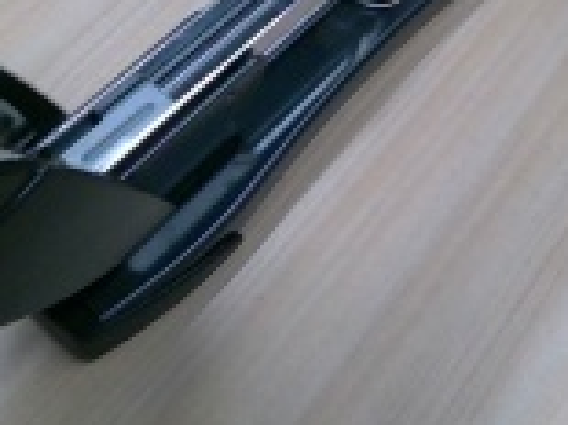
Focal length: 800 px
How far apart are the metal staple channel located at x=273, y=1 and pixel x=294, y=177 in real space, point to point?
51 millimetres
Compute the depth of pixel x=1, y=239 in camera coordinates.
118 millimetres
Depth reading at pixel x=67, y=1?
249 millimetres
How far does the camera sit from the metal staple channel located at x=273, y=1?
199 millimetres
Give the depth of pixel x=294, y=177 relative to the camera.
225 millimetres
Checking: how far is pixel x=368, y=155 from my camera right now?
229 millimetres
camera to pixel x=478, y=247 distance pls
218 millimetres
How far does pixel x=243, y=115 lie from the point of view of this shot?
210 millimetres
